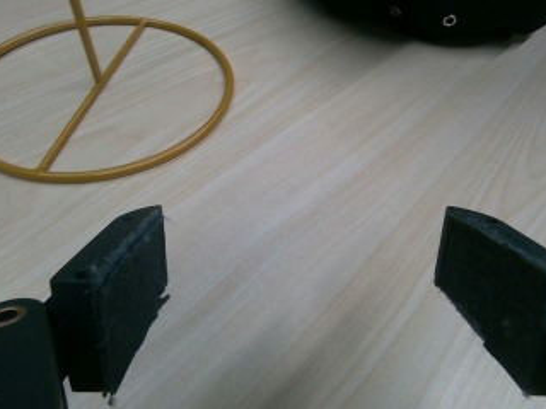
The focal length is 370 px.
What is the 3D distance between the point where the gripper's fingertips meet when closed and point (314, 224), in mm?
67

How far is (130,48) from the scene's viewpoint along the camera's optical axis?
10.10 inches

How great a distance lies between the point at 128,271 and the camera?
0.249ft

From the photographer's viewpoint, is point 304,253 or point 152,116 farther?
point 152,116

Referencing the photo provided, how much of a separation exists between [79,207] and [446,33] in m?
0.275

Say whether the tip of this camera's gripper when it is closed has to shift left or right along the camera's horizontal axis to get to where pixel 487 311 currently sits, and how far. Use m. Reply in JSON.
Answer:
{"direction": "right", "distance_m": 0.038}

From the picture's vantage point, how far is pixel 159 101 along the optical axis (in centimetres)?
22.4

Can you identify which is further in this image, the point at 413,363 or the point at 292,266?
the point at 292,266

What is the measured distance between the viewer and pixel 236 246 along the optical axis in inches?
6.65

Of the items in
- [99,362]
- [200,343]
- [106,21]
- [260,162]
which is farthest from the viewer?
[106,21]

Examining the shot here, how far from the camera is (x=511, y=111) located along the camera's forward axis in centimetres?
24.7

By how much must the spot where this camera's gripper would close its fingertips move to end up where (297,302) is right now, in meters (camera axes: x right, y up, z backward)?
(0.002, -0.033, -0.041)

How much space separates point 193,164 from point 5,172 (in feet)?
0.305

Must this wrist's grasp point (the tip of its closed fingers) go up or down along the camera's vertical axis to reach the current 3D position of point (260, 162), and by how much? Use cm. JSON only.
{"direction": "up", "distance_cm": 3.0}

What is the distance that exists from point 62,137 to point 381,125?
183mm

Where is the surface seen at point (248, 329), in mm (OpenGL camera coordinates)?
(-10, -50, -146)

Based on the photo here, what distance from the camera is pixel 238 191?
18.8 centimetres

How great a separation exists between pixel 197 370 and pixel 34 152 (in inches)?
5.66

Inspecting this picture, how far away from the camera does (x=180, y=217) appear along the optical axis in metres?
0.176

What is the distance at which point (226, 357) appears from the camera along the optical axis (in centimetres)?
14.0

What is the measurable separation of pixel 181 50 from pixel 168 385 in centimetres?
21.7

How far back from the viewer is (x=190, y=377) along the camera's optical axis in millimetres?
134

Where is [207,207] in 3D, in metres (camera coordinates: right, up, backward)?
(-0.032, -0.001, -0.181)

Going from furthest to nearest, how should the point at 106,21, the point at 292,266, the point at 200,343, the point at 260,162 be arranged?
1. the point at 106,21
2. the point at 260,162
3. the point at 292,266
4. the point at 200,343

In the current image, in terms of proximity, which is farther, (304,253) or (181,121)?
(181,121)

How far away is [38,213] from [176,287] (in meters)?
0.077

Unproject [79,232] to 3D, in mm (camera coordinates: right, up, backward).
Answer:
(-88, -13, -167)
